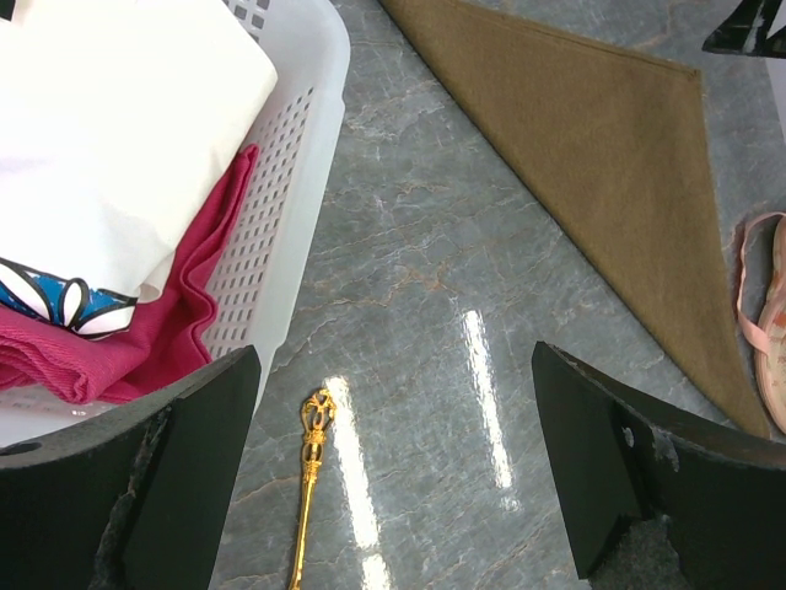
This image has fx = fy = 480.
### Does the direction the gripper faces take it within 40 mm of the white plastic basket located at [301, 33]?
no

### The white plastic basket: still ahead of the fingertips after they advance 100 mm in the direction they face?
yes

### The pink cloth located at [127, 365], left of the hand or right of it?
left

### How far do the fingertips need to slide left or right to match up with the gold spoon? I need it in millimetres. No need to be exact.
left 57 mm

